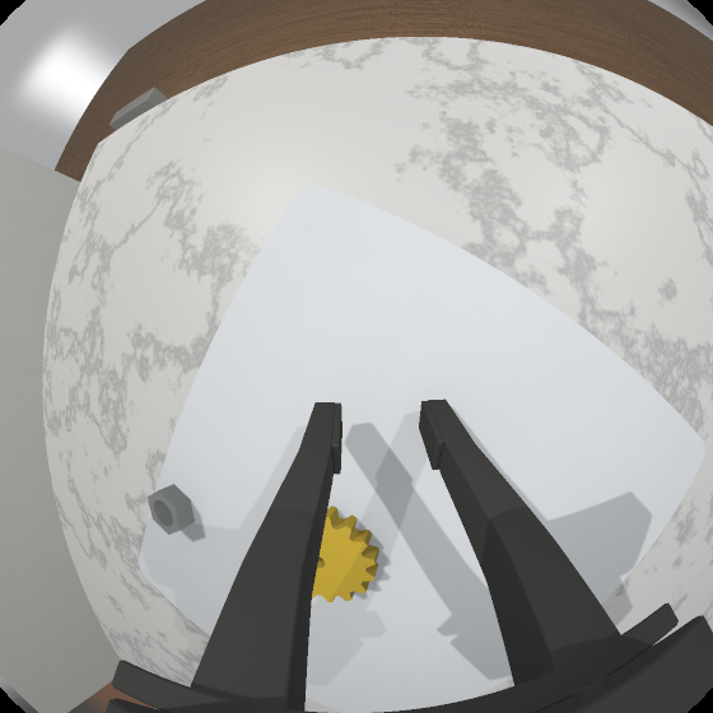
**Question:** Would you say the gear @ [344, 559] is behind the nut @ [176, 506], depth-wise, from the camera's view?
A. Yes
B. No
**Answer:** B.

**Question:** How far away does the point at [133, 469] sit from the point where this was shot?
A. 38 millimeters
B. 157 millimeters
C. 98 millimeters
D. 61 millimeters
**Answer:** B.

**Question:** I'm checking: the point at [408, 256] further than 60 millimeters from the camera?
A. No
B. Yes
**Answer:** B.

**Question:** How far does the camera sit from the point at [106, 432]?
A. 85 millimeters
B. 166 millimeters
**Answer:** B.

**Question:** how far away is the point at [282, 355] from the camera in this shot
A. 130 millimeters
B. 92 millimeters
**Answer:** A.

